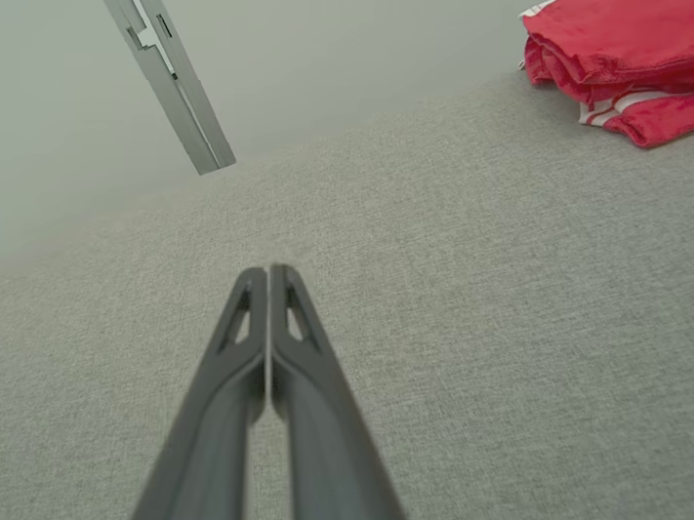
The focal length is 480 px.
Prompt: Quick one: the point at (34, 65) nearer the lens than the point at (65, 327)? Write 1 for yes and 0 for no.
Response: 0

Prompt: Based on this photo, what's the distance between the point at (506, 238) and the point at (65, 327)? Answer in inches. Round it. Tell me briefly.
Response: Best guess: 12 inches.

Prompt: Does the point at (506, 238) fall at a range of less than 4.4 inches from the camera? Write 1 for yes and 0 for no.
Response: 0

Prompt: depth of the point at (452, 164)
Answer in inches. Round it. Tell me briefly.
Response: Somewhere near 14 inches.

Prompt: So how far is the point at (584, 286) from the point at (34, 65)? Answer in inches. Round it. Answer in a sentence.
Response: They're about 32 inches apart.

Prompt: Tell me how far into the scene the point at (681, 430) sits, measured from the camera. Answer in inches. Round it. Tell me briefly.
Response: About 7 inches.

